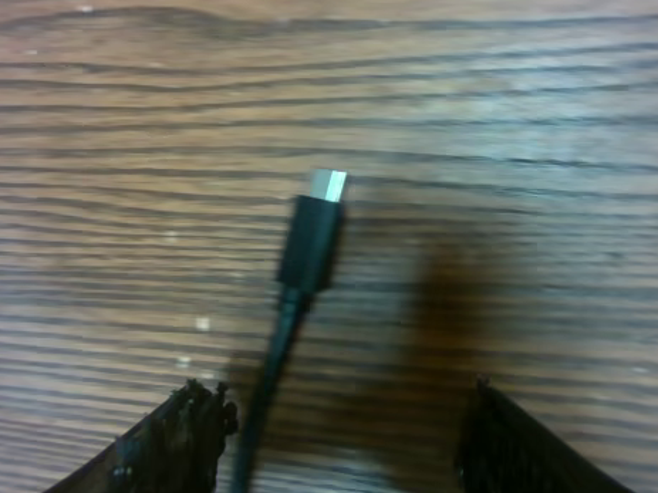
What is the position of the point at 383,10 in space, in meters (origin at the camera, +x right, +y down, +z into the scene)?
(0.012, -0.053, 0.102)

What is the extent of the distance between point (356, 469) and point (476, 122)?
8.1 centimetres

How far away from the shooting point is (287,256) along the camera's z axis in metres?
0.10

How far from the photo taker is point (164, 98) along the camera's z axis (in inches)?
4.55

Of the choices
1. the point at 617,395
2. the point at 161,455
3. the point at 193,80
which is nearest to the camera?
the point at 161,455

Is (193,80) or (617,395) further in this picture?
(193,80)

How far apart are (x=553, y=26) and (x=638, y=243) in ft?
0.16

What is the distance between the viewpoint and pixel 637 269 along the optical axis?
0.292 ft

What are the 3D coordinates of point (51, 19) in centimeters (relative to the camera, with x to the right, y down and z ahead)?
(-7.3, -6.0, 12.4)

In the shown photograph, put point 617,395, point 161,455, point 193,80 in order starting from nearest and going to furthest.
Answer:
point 161,455, point 617,395, point 193,80

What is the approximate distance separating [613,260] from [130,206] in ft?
0.37

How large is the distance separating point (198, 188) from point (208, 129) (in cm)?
1.4

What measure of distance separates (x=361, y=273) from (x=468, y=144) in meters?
0.04

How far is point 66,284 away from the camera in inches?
4.82

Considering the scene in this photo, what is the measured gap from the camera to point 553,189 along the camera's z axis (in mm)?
93

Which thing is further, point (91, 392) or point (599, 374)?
point (91, 392)

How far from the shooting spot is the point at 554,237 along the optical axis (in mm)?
93

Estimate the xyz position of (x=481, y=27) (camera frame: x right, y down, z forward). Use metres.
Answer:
(0.033, -0.047, 0.097)

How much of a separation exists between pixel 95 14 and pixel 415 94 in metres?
0.09

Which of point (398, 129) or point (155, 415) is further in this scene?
point (398, 129)

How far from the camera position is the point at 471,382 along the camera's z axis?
3.82 inches

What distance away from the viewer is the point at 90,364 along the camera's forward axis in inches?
4.75

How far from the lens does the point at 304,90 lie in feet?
0.35
